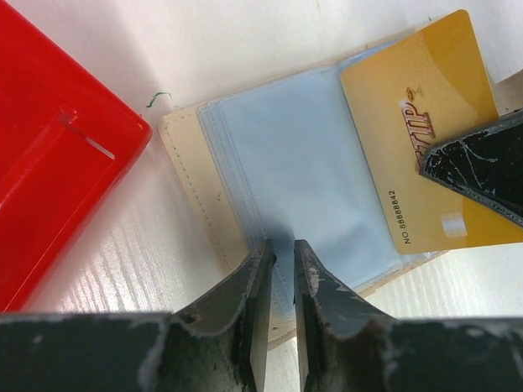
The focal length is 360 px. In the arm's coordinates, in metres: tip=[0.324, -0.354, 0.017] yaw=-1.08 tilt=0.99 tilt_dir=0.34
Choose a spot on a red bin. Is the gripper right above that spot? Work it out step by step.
Red bin: pixel (9, 126)
Spot straight below the gripper: (277, 247)
Error right in the picture ≈ -0.103 m
Error up in the picture ≈ 0.046 m
Picture right, in the arm's axes = (cos(yaw), sin(yaw)) = (cos(-1.08), sin(-1.08)) = (0.471, -0.882)
Picture up, in the arm's axes = (-sin(yaw), cos(yaw)) = (0.882, 0.471)
Move = error right × picture right + error up × picture up = -0.103 × (0.471, -0.882) + 0.046 × (0.882, 0.471) = (-0.008, 0.113) m
Goal = tip + move = (0.324, -0.354) + (-0.008, 0.113) = (0.316, -0.241) m
Distance to move = √((-0.008)² + 0.113²) = 0.113 m
Lined up (within 0.02 m)? 0.113 ≥ 0.02, so no
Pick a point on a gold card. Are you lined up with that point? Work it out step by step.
Gold card: pixel (419, 117)
Spot straight below the gripper: (277, 247)
Error right in the picture ≈ 0.048 m
Error up in the picture ≈ 0.049 m
Picture right, in the arm's axes = (cos(yaw), sin(yaw)) = (cos(-1.08), sin(-1.08)) = (0.471, -0.882)
Picture up, in the arm's axes = (-sin(yaw), cos(yaw)) = (0.882, 0.471)
Move = error right × picture right + error up × picture up = 0.048 × (0.471, -0.882) + 0.049 × (0.882, 0.471) = (0.066, -0.019) m
Goal = tip + move = (0.324, -0.354) + (0.066, -0.019) = (0.390, -0.373) m
Distance to move = √(0.066² + (-0.019)²) = 0.069 m
Lined up (within 0.02 m)? 0.069 ≥ 0.02, so no
